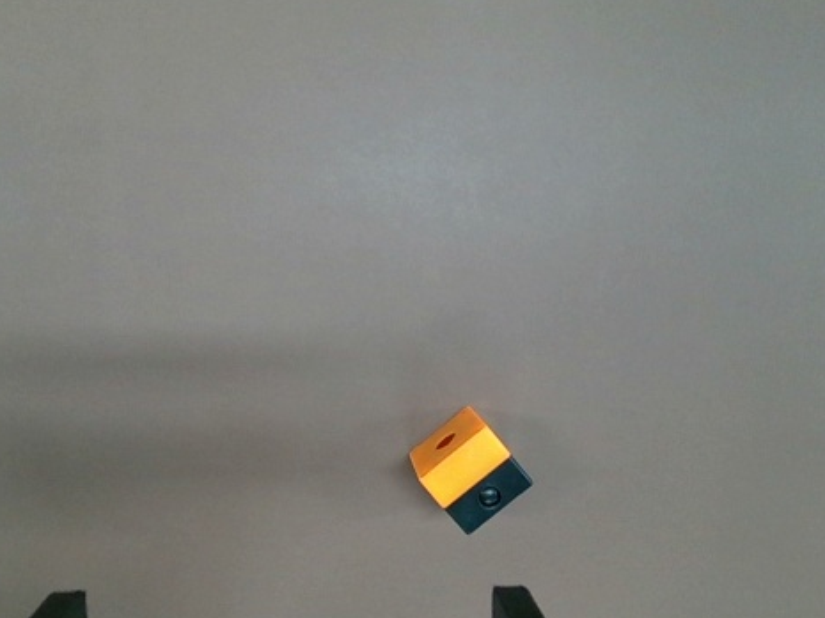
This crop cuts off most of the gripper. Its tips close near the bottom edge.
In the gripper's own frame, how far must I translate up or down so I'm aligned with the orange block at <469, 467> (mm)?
84 mm down
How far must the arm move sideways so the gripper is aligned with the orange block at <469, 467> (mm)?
123 mm to the right
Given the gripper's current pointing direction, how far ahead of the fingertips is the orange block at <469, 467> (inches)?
15.3 in
